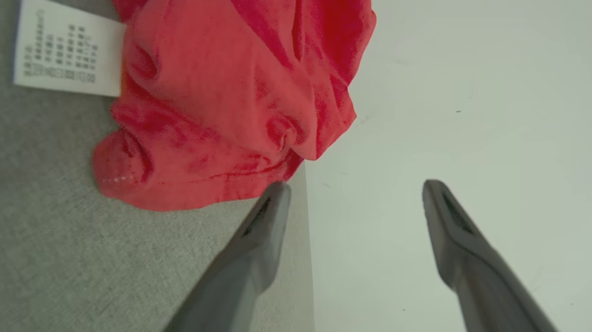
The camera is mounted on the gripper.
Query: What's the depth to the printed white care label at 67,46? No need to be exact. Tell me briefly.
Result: The camera is separated from the printed white care label at 67,46 by 10 centimetres.
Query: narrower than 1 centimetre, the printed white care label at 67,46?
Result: No.
